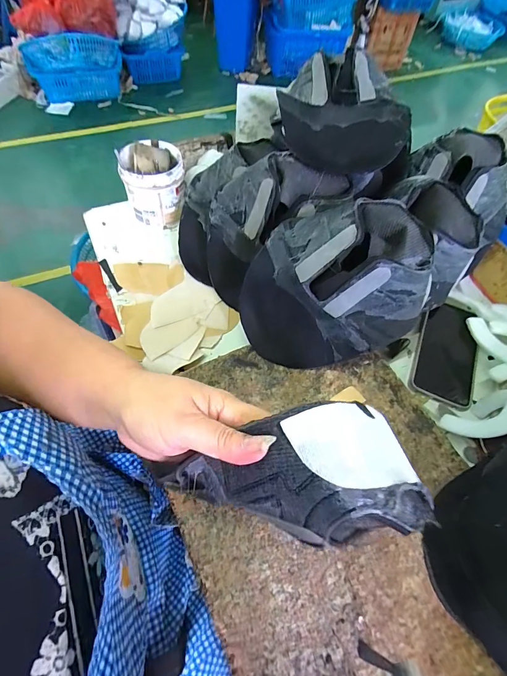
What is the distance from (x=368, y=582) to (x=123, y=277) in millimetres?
471

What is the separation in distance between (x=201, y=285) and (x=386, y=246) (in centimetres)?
25.4

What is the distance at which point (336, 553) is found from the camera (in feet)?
1.055

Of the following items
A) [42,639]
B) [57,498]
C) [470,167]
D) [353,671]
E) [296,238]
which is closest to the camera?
[42,639]

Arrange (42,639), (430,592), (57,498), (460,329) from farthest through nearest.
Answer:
(460,329)
(430,592)
(57,498)
(42,639)

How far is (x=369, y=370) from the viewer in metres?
0.427

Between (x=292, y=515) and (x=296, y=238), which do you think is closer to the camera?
(x=292, y=515)

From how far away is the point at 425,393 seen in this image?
443mm

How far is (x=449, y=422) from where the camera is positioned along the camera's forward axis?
0.391 metres

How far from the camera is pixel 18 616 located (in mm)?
164

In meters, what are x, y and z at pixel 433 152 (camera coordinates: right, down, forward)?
(0.239, -0.246, 0.460)

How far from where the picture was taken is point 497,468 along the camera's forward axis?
0.334 m

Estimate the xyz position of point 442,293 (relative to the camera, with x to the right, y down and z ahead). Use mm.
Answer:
(238, -56, 437)

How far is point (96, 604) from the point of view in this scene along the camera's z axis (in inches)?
8.08

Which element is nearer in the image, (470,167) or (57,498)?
(57,498)

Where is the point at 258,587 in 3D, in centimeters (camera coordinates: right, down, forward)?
(0.5, 21.9, 30.3)

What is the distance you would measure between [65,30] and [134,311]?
2.441 meters

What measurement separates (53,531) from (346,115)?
49.3cm

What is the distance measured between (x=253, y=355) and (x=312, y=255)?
5.45 inches

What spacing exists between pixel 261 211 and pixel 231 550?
37.8cm

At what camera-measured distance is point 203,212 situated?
0.518 meters

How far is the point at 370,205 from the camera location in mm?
383
